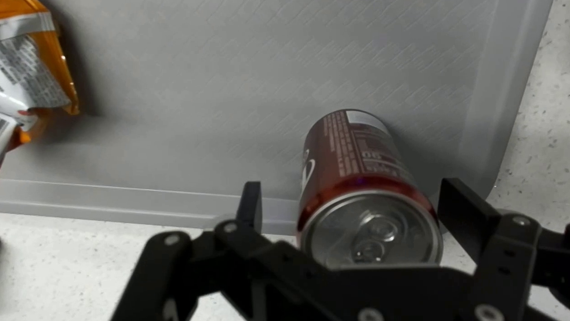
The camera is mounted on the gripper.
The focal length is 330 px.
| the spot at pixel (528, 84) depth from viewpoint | 20 cm. |
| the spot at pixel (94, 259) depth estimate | 29 cm. |
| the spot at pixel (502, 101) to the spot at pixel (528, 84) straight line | 3 cm. |
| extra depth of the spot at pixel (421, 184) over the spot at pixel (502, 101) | 4 cm. |
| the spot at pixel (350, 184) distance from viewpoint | 12 cm. |
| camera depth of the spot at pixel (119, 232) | 27 cm. |
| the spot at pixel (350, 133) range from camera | 17 cm. |
